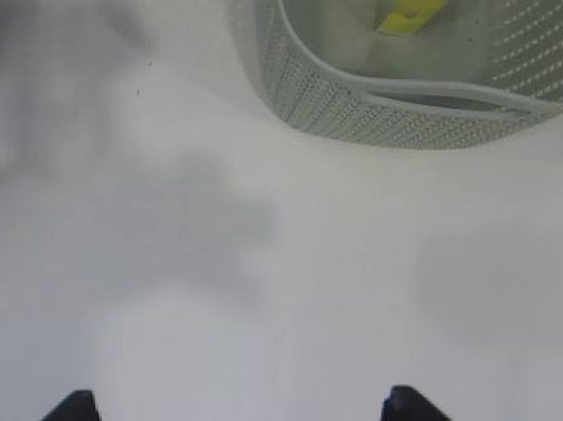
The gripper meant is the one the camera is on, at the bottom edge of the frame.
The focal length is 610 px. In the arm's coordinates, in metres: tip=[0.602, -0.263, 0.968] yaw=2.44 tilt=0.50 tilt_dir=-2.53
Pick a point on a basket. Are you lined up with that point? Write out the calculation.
Basket: at (405, 105)
Going straight down, the gripper lands at: (180, 349)
Offset right in the image ≈ 0.085 m
Offset up in the image ≈ 0.101 m
Image right, in the arm's axes = (cos(yaw), sin(yaw)) = (cos(2.44), sin(2.44)) = (-0.764, 0.645)
Image up, in the arm's axes = (-sin(yaw), cos(yaw)) = (-0.645, -0.764)
Move = offset right × image right + offset up × image up = 0.085 × (-0.764, 0.645) + 0.101 × (-0.645, -0.764) = (-0.130, -0.022) m
Target = tip + move = (0.602, -0.263) + (-0.130, -0.022) = (0.472, -0.285) m
Length of the move = √((-0.130)² + (-0.022)²) = 0.132 m
Lined up (within 0.02 m)? 0.132 ≥ 0.02, so no
